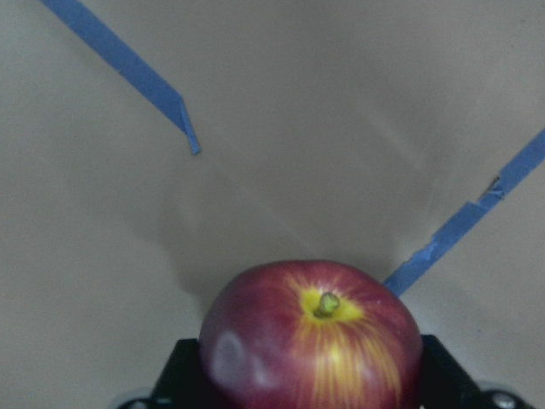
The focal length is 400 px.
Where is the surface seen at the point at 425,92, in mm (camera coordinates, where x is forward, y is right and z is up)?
(154, 58, 43)

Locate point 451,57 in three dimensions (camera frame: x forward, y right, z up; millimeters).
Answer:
(151, 67, 55)

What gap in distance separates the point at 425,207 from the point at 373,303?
0.049 m

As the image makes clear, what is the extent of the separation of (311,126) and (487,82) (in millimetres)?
69

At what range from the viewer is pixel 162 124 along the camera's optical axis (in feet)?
0.509

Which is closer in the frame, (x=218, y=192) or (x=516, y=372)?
(x=218, y=192)

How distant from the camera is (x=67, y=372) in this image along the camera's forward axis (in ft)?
0.582

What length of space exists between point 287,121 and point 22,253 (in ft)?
0.398

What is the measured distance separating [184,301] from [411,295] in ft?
0.318

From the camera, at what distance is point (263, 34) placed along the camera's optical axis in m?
0.149

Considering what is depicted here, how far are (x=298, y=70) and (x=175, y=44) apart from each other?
47 mm

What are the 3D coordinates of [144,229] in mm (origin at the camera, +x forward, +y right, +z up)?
(164, -52, -10)

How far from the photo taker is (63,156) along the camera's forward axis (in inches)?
6.18

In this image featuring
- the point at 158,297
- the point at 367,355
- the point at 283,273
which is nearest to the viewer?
the point at 367,355

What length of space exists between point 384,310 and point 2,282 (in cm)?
15.5

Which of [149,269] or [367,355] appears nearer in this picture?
[367,355]

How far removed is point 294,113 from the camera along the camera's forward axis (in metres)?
0.155

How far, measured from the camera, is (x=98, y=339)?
174 mm

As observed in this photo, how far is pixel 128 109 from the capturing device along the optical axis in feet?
0.504

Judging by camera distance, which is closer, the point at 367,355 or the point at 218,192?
the point at 367,355

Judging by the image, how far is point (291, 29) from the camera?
148 mm

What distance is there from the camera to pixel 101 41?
0.486 ft

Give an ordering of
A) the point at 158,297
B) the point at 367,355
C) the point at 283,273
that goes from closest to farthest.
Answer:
the point at 367,355 < the point at 283,273 < the point at 158,297
